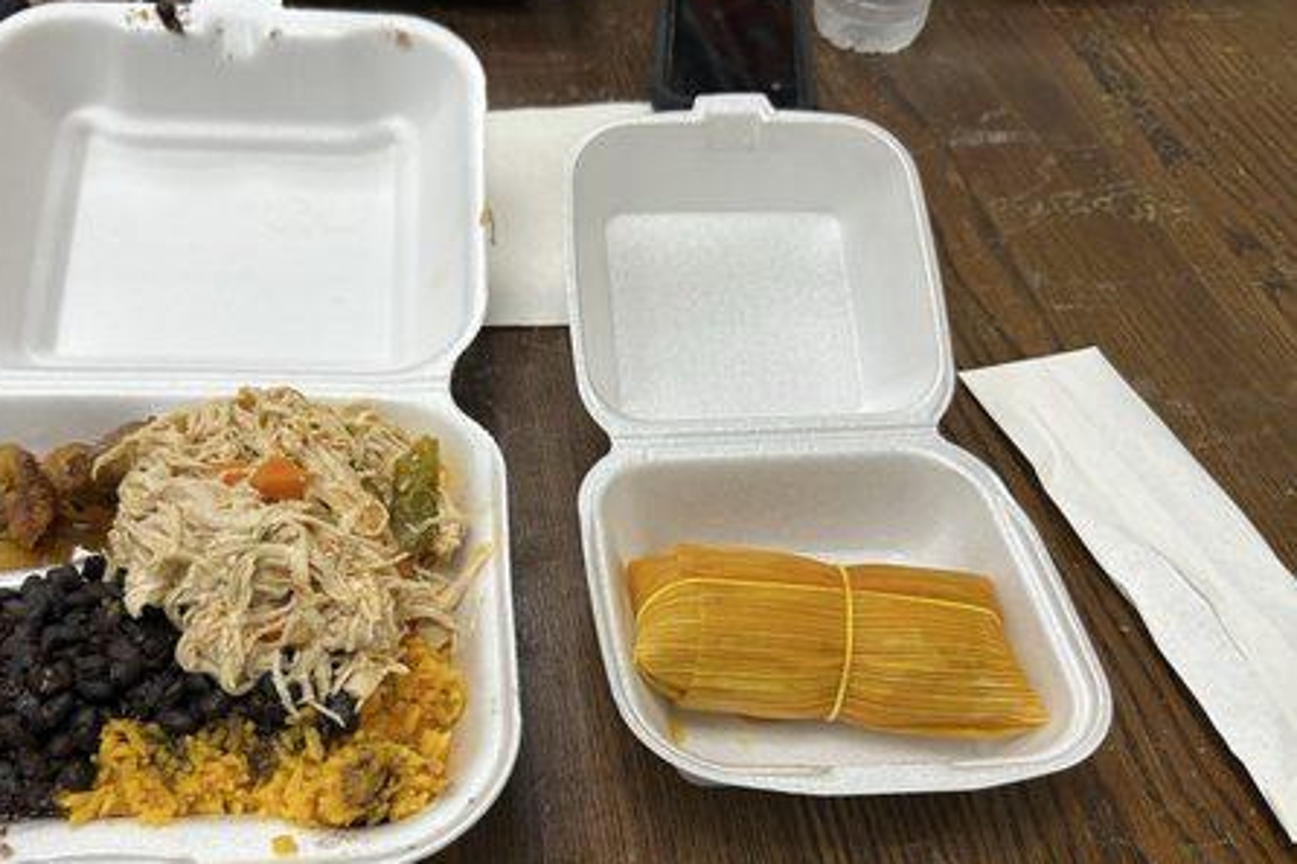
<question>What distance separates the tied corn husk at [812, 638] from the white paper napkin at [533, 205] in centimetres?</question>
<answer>approximately 22.7 cm</answer>
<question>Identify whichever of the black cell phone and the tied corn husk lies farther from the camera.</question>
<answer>the black cell phone</answer>
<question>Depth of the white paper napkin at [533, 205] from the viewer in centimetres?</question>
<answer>approximately 59.8 cm</answer>
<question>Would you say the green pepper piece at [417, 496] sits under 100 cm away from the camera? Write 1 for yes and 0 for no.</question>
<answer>1</answer>
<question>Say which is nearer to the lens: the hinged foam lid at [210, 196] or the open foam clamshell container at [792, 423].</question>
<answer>the open foam clamshell container</answer>
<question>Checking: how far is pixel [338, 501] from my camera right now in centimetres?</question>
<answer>approximately 47.2 cm</answer>
